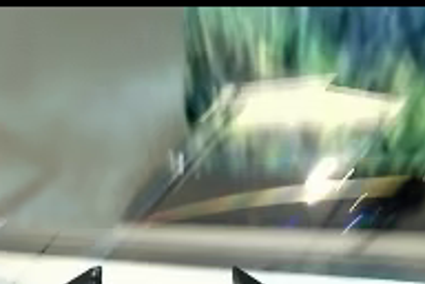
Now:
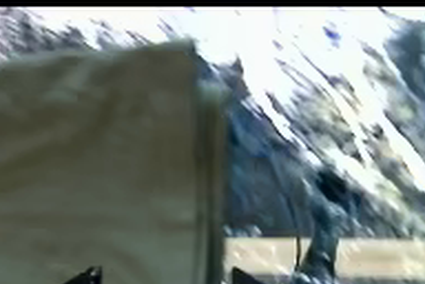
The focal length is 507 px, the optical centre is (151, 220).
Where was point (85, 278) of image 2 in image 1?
on the gripper
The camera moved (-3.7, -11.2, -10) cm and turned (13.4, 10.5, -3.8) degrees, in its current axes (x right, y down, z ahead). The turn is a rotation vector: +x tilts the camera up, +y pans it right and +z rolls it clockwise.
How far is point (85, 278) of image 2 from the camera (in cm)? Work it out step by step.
Same point in image 1: it moves with the camera, so can't triangulate
Depth ≈ 15.4 cm
